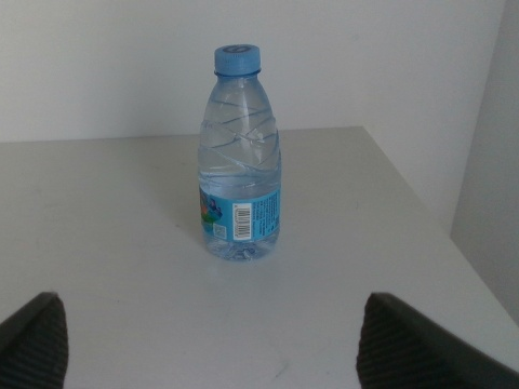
Q1. How far is it, along the gripper's heading, from the fingertips to the blue cap @ [238, 58] (metres)? Round it.
A1. 0.23 m.

Q2. Do we move right or left to line up with the blue cap @ [238, 58]?
A2. Right.

Q3. fingertips to the bottle @ [238, 144], forward component along the tool axis only (metres)? Round it.
A3. 0.24 m.

Q4. Tell me the sideways distance I'd have to cover to line up with the bottle @ [238, 144]. [metres] Round it.
A4. Right by 0.03 m.

Q5. How much should the hand move up or down, in its own frame, to line up with the blue cap @ [238, 58] (metres)? Round it.
A5. Up by 0.04 m.

